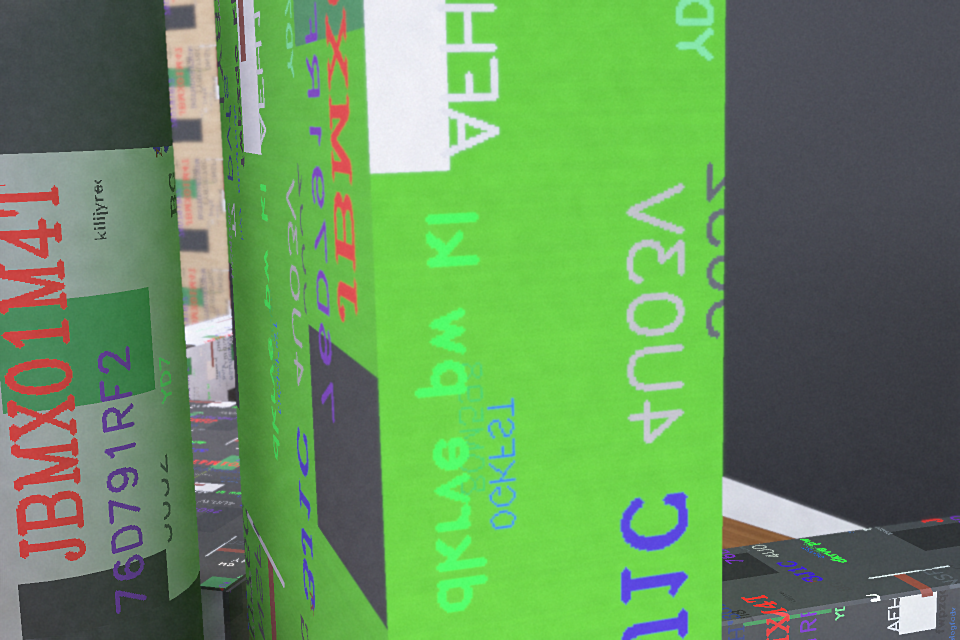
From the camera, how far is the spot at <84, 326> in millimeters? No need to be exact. approximately 292 millimeters
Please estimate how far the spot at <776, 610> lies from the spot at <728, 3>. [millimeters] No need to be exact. approximately 668 millimeters
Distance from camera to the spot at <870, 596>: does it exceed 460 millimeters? no
